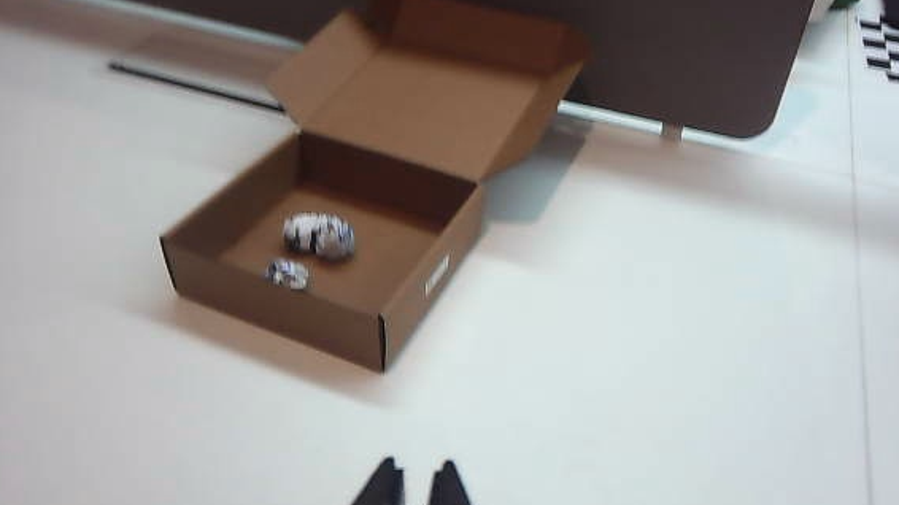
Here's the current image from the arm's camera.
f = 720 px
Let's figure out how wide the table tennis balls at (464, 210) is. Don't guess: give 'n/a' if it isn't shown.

n/a

Where in the image can you see the box? Don't guess: give 'n/a' if it isn't shown.

(420, 294)

